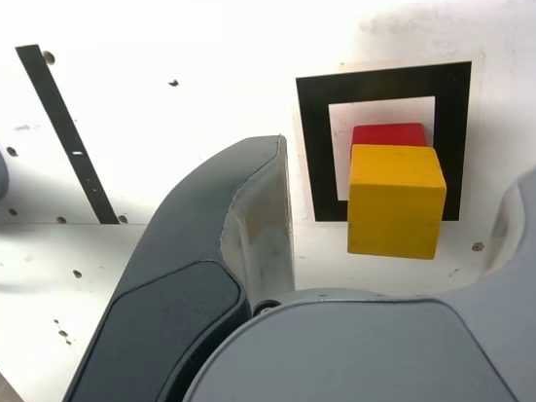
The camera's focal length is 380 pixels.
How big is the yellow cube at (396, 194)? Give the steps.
True size ≈ 5.4 cm
Edge pixels: (393, 255), (400, 146)
Apparent size = √((400 - 393)² + (255 - 146)²) = 109 px
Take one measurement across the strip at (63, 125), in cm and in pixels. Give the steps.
True size ≈ 14.8 cm
Edge pixels: (26, 46), (109, 223)
Apparent size = √((109 - 26)² + (223 - 46)²) = 195 px
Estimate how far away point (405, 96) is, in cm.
22.0
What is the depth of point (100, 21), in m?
0.235
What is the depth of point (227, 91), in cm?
24.1
